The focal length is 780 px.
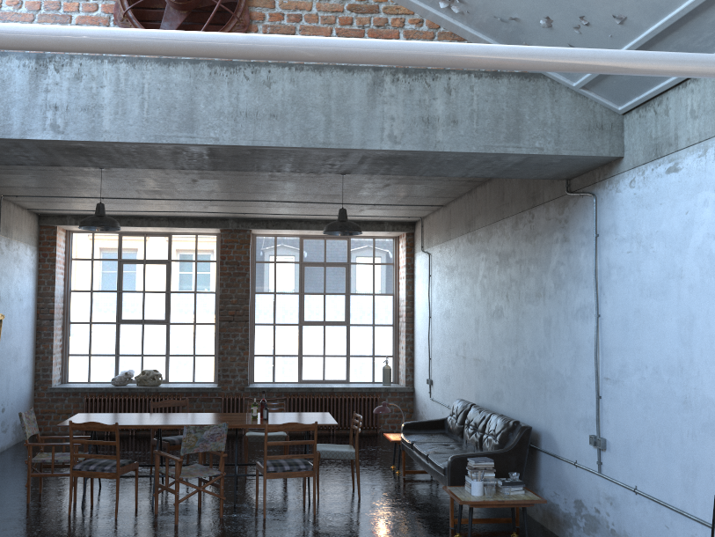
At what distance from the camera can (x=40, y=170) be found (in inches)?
377

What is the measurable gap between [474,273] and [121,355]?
7365mm

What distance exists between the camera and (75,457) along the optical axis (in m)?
8.17

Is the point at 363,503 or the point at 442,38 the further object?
the point at 363,503

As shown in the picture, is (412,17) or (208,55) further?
(412,17)

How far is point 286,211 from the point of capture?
43.5 ft

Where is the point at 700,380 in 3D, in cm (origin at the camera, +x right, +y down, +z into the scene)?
(229, 75, 531)

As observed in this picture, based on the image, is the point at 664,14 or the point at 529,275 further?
the point at 529,275

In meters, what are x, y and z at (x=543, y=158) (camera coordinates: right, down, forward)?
(1.53, -0.91, 6.47)

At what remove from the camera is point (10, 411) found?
12304mm

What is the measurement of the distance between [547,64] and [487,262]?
7163mm

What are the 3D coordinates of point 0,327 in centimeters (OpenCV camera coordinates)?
(-530, 87, 1141)

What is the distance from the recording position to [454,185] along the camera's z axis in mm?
10588

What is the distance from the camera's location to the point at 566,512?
24.5ft

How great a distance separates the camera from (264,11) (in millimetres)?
6206

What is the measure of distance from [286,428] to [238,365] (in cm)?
604

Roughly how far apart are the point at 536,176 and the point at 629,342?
1829 millimetres

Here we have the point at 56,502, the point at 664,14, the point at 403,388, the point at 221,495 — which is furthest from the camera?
the point at 403,388

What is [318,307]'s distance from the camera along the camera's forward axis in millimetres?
15150

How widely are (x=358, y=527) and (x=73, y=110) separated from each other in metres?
4.80

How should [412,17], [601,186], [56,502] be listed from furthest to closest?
1. [56,502]
2. [601,186]
3. [412,17]

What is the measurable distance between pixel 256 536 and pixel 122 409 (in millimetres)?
6888

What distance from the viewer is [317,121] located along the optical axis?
6.10 meters
